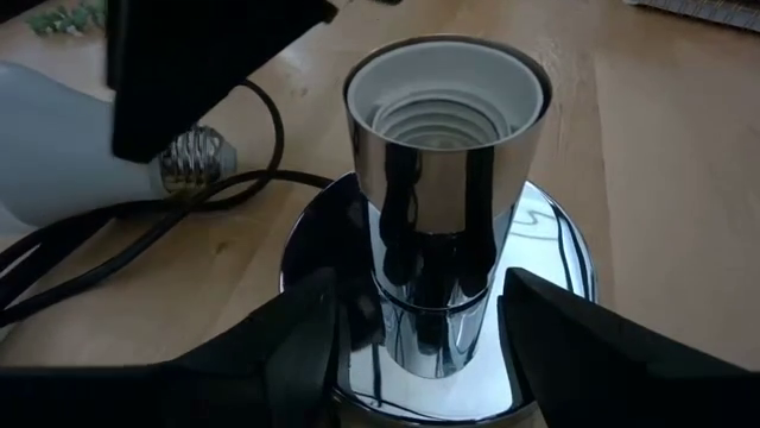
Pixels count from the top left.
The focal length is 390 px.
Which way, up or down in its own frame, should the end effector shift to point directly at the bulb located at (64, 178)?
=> Up.
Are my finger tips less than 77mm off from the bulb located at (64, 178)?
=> No.
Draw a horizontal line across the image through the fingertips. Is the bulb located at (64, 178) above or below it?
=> Above.
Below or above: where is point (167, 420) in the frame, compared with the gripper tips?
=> Below.
